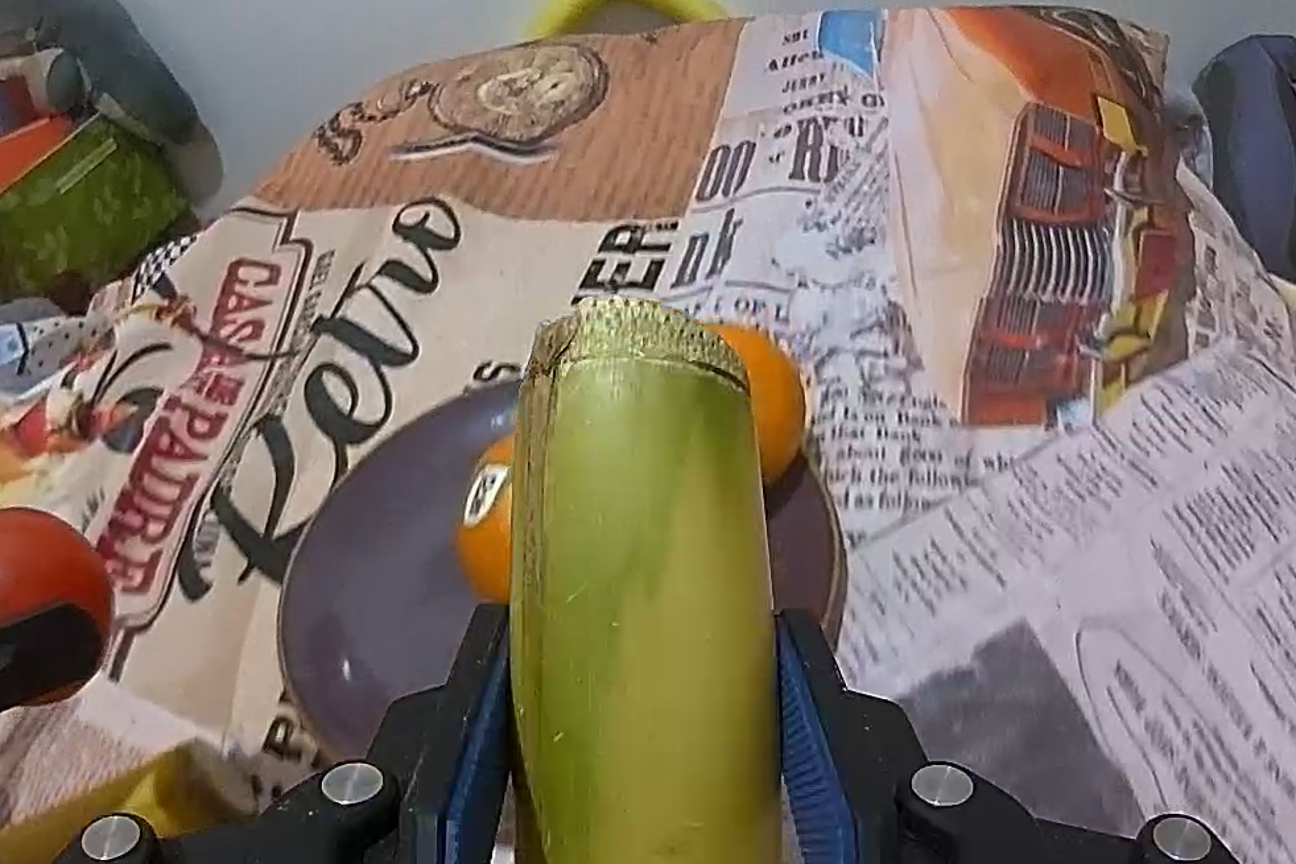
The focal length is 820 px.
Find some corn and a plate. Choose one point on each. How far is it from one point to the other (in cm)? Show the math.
Corn: pixel (643, 695), depth: about 9.2 cm
Plate: pixel (386, 577), depth: about 28.6 cm
Difference in the image plane: about 9.5 cm
Depth difference = 28.6 - 9.2 = 19.4 cm
Straight-line distance = sqrt(difference in the image plane^2 + depth difference^2) = sqrt(9.5^2 + 19.4^2) = 21.6 cm
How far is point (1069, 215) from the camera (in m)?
0.356
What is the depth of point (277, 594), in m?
0.297
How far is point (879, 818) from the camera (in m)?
0.073
